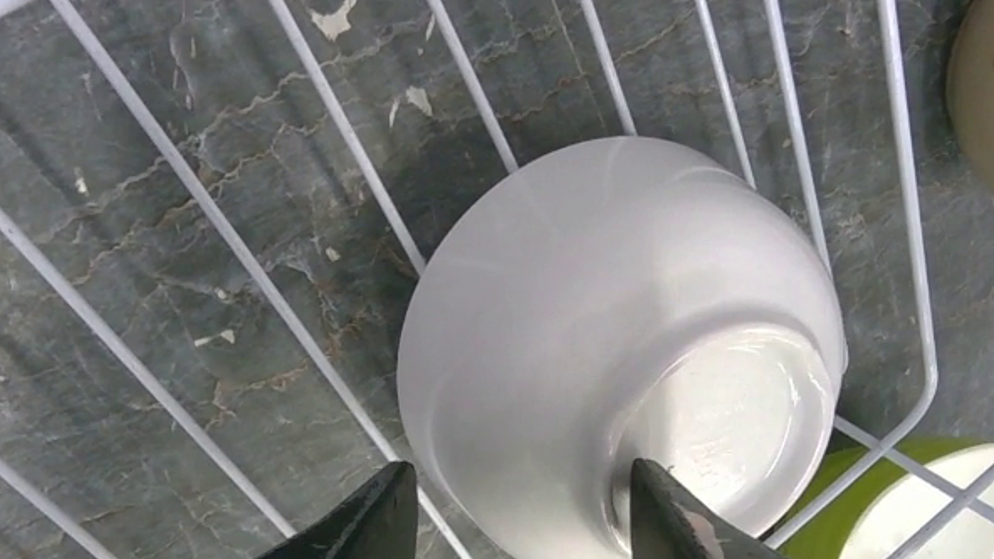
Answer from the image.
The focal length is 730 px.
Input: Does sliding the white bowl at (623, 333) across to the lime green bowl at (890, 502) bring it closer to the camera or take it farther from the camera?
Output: Farther
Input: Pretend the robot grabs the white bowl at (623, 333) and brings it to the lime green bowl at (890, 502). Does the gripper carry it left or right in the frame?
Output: Right
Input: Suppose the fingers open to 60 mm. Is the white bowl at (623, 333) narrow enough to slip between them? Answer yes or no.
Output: No
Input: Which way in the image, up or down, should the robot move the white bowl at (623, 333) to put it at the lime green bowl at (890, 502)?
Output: Down
